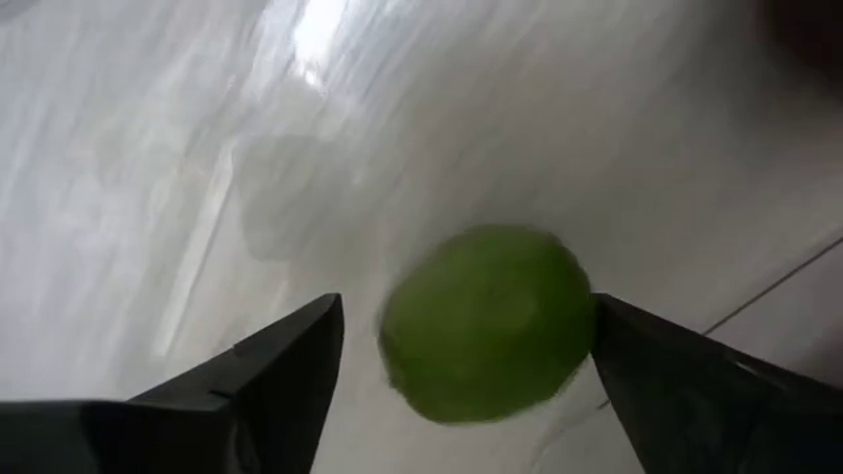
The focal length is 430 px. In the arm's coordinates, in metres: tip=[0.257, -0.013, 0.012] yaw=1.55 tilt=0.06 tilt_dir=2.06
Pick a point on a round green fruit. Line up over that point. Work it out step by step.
Round green fruit: at (488, 323)
Spot straight below the gripper: (465, 315)
Error right in the picture ≈ 0.005 m
Error up in the picture ≈ 0.000 m
Picture right, in the arm's axes = (cos(yaw), sin(yaw)) = (cos(1.55), sin(1.55)) = (0.021, 1.000)
Picture up, in the arm's axes = (-sin(yaw), cos(yaw)) = (-1.000, 0.021)
Move = error right * picture right + error up * picture up = 0.005 * (0.021, 1.000) + 0.000 * (-1.000, 0.021) = (0.000, 0.005) m
Goal = tip + move = (0.257, -0.013) + (0.000, 0.005) = (0.257, -0.008) m
Length of the move = sqrt(0.000^2 + 0.005^2) = 0.005 m
Lined up before moving (within 0.02 m)? 0.005 < 0.02, so yes
